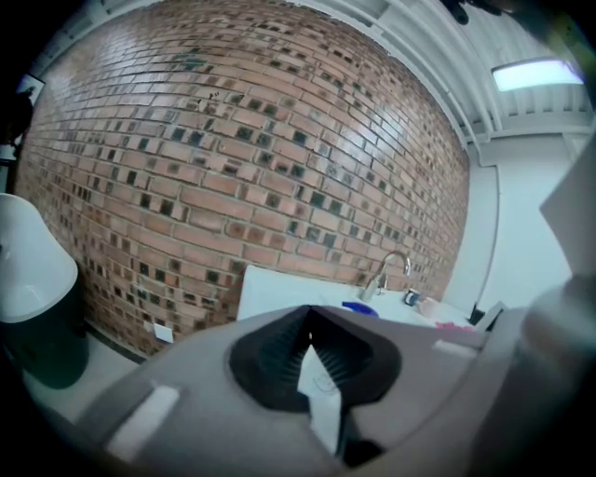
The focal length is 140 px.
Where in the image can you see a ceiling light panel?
(540, 73)

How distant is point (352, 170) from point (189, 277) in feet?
2.299

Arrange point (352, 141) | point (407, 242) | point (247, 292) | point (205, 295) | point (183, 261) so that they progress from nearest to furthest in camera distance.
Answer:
point (247, 292), point (183, 261), point (205, 295), point (352, 141), point (407, 242)

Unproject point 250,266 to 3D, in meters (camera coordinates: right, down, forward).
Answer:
(-0.173, 0.097, 0.438)

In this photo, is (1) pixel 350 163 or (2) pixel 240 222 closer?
(2) pixel 240 222

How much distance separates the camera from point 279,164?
16.34 inches

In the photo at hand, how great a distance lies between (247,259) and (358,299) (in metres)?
0.470

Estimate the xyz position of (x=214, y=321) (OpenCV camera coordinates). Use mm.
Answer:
(-341, 327, 441)

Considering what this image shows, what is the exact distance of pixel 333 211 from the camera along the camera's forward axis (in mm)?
499

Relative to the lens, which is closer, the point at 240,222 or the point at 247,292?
the point at 247,292

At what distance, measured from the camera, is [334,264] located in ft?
1.775

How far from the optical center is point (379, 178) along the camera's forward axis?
0.532m

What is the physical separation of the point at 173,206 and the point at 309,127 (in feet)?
1.705

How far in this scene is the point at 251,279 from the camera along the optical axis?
41.1cm

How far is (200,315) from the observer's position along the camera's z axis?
1.383 ft

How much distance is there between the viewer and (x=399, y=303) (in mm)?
632

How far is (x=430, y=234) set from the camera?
72.9cm

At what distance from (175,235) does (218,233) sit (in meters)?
0.148
